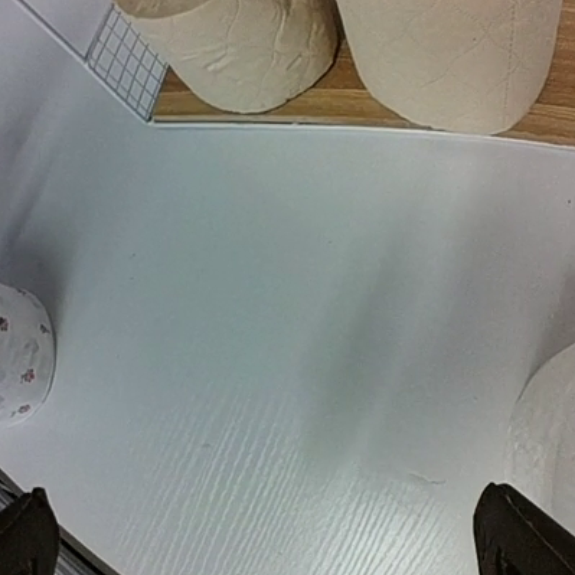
Measure the sideways offset of the beige roll seen at column 229, row 3 from the jaws. [inches]
0.5 in left.
tcp to the beige roll seen at column 229, row 3 along the approach axis, how far
[inches]
Approx. 6.7 in.
